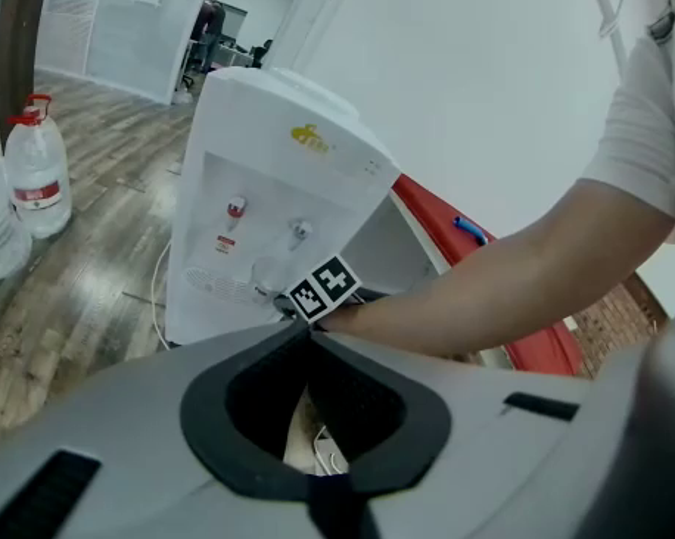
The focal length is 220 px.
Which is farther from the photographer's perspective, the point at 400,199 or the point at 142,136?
the point at 142,136

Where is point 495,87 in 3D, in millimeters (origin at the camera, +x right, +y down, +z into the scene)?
(607, -621, 567)

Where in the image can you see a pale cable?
(316, 451)

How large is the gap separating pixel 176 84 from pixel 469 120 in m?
2.920

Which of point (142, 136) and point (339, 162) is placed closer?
point (339, 162)

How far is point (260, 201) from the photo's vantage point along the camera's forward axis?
322 mm

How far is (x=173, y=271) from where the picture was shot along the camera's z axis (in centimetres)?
40.3

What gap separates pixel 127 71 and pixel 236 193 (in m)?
2.947

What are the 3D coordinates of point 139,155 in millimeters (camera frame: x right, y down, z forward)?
(-1331, -731, 1019)

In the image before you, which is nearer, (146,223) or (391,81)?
(391,81)

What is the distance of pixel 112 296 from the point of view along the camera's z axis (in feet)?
1.953

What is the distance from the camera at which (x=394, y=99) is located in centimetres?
57.3

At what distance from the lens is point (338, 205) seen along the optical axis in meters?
0.346

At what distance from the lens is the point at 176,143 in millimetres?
1322

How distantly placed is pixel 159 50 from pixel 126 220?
2.163m

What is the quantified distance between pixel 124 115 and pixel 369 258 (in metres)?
2.346

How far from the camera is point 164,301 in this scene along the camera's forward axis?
0.722 m

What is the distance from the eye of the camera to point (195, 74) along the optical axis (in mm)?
2474
